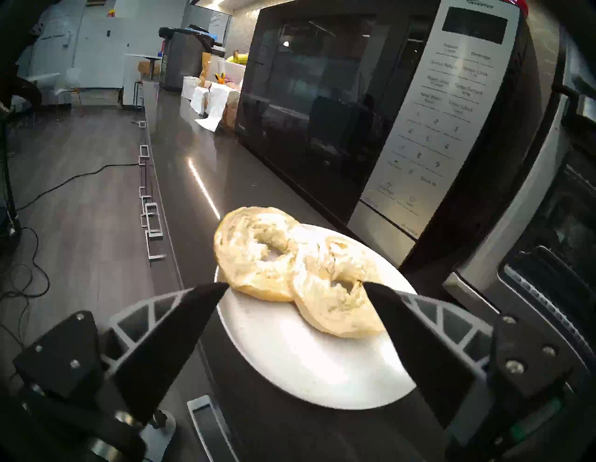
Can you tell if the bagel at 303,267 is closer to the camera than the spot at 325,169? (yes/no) yes
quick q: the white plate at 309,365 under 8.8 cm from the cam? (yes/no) no
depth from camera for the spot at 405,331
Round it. about 8 cm
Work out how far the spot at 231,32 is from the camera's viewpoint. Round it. about 153 cm
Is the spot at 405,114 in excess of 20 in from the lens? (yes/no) no
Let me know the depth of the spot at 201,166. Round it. about 37 cm
